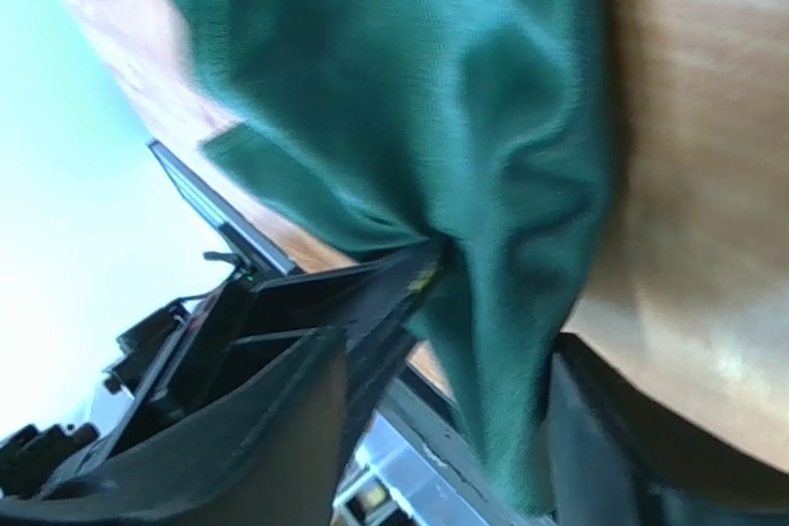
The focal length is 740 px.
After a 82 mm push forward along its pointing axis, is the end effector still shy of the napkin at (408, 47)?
no
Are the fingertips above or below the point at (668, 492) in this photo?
above
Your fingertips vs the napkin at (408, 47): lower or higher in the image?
lower
